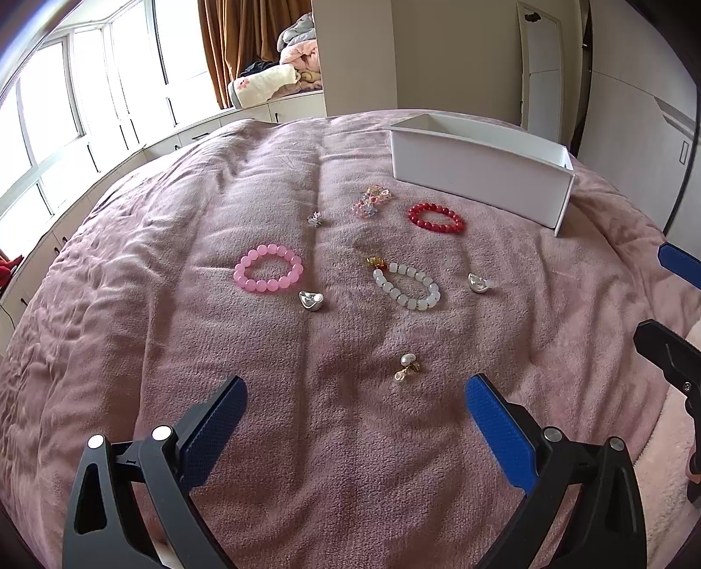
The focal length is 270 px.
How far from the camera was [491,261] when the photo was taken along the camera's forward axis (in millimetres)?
286

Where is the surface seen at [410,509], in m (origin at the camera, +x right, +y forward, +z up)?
(0.040, 0.131, -0.150)

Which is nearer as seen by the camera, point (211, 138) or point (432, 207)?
point (432, 207)

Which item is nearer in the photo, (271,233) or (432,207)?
(271,233)

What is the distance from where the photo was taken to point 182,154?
2.199ft

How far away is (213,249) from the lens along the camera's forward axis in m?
0.309

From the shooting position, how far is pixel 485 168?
1.050ft

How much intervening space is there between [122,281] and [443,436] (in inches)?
15.87

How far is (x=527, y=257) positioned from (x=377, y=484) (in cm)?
29.5

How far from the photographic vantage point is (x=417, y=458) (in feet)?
0.519

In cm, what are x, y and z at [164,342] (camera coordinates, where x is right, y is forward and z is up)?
(-18.3, 21.4, -5.4)

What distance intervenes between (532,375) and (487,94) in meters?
1.673

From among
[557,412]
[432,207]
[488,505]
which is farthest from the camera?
[432,207]

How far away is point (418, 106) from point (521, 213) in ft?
4.172

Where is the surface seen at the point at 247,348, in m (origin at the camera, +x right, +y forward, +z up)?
(-0.088, 0.213, -0.053)

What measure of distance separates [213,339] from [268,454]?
112 mm

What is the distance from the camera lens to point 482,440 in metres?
0.165

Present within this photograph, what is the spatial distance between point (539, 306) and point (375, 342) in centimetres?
18.6

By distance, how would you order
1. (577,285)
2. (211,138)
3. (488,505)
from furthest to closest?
1. (211,138)
2. (577,285)
3. (488,505)

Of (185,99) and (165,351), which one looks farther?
(185,99)

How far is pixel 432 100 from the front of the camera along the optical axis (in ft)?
3.954

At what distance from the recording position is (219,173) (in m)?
0.467

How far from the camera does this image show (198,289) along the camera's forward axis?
0.265m
